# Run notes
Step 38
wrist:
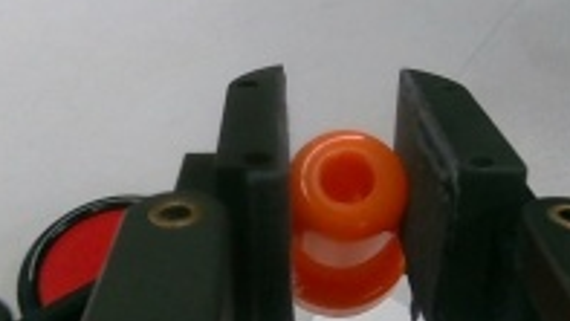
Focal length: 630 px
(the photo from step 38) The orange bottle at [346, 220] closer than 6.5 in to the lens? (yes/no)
yes
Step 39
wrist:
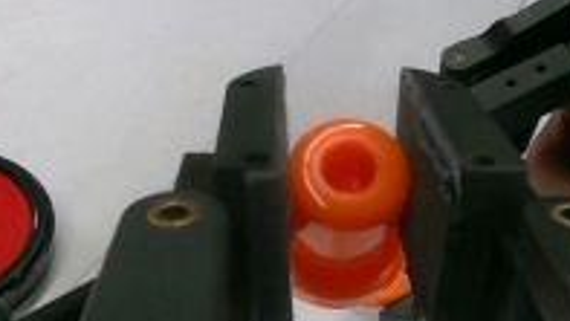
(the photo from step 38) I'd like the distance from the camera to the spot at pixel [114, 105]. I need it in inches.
11.4 in
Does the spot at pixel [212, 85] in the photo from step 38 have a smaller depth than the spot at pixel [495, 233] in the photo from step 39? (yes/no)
no
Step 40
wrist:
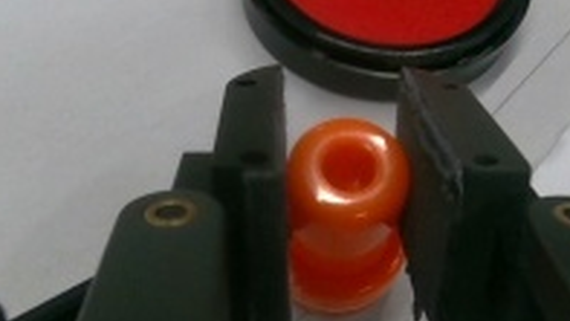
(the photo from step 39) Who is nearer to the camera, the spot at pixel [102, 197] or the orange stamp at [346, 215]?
the orange stamp at [346, 215]
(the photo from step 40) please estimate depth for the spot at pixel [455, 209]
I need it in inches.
3.2 in
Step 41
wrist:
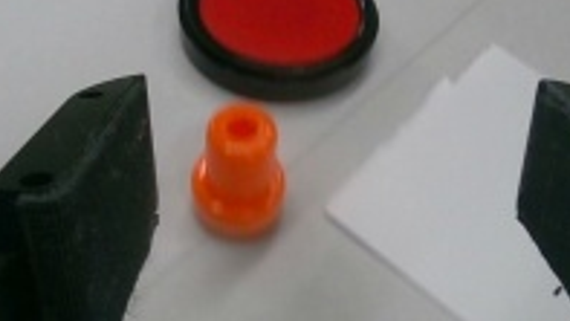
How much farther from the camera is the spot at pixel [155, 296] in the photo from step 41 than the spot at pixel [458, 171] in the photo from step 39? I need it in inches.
3.4 in
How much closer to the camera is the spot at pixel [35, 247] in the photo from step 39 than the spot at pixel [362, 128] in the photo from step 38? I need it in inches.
3.8 in
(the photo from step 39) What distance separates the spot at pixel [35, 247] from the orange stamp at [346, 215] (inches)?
5.3 in
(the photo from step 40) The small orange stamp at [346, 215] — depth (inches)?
3.7 in
